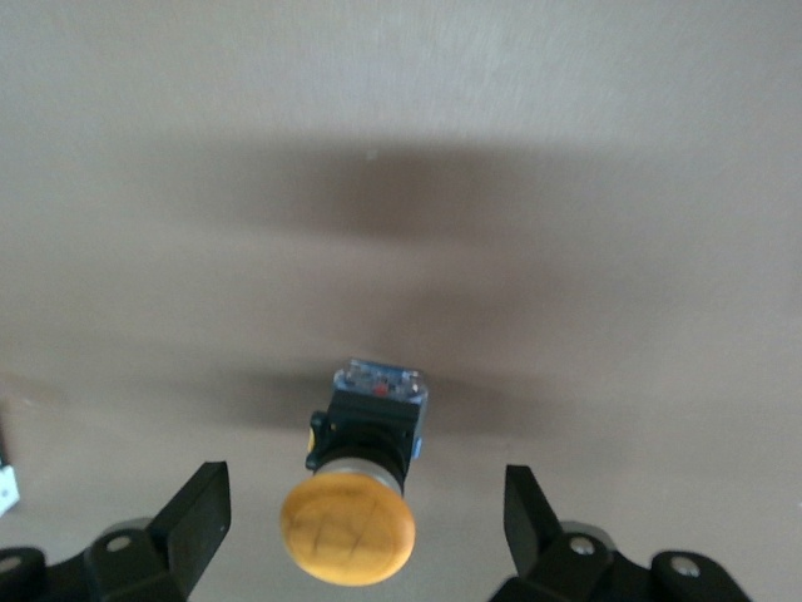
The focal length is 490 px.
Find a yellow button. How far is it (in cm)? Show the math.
Location: (346, 526)
Endpoints: (282, 529), (414, 529)
Apparent size = 414 - 282 = 132 px
True size: about 3.7 cm
Depth = focal length * true size / apparent size = 490 * 3.7 / 132 = 13.7 cm
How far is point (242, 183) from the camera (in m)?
0.184
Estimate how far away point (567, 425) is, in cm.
20.7
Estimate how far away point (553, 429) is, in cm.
20.9
